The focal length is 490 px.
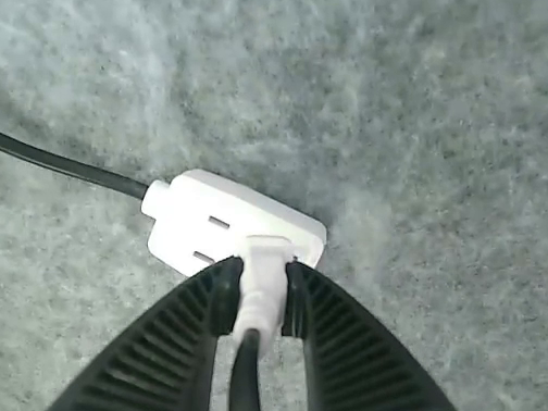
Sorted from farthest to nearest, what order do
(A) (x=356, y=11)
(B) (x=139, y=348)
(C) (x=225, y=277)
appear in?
(A) (x=356, y=11), (C) (x=225, y=277), (B) (x=139, y=348)

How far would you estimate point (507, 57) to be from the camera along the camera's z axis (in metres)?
0.141

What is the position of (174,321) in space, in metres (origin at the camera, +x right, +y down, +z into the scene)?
(-0.020, 0.024, 0.102)

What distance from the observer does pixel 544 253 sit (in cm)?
15.3

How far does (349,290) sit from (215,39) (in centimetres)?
9.3

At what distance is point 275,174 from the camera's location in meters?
0.160

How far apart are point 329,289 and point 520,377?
0.308 feet

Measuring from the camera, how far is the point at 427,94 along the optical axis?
14.7 centimetres

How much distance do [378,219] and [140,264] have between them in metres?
0.084

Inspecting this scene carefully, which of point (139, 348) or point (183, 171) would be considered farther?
point (183, 171)

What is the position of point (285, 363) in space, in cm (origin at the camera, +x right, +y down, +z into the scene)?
(0.4, 5.6, 17.6)

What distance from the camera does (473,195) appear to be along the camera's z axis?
15.2 centimetres

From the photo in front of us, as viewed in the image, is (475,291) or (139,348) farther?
(475,291)

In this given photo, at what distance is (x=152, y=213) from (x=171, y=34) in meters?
0.058

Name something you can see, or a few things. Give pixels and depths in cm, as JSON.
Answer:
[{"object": "white socket", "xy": [224, 229], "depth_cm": 15.7}, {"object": "grey carpet", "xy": [483, 99], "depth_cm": 14.5}, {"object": "white plug", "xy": [264, 260], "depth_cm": 12.5}]

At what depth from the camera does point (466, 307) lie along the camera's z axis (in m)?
0.161

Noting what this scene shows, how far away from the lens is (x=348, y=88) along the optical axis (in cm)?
15.0

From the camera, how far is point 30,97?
166 mm
